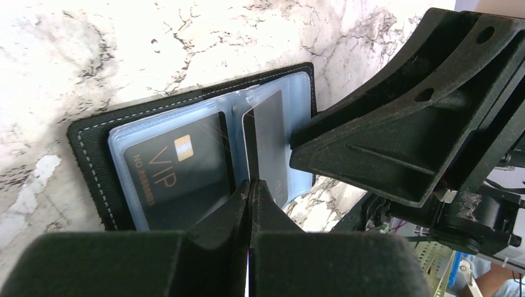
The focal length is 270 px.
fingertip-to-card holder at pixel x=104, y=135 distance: 7.6 centimeters
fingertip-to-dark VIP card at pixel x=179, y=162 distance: 4.3 centimeters
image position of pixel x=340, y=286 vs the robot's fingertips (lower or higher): lower
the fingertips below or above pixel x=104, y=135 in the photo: below
